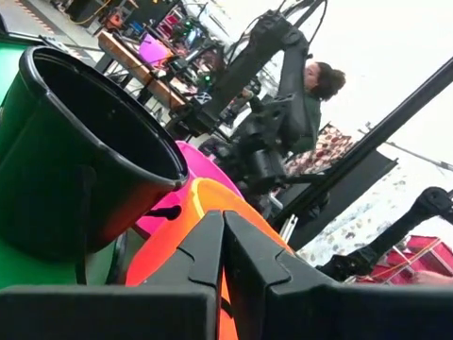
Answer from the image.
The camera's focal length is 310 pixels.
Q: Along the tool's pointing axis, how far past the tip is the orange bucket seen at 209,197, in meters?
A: 0.223 m
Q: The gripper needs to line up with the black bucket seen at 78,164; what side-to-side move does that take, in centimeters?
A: 9.5 cm to the left
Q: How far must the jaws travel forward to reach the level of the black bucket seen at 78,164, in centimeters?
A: 11.0 cm
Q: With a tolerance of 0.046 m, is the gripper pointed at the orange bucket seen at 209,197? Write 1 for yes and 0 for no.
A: 0
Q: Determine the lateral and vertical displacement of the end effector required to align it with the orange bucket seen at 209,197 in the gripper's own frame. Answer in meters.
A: 0.002 m to the right; 0.091 m down
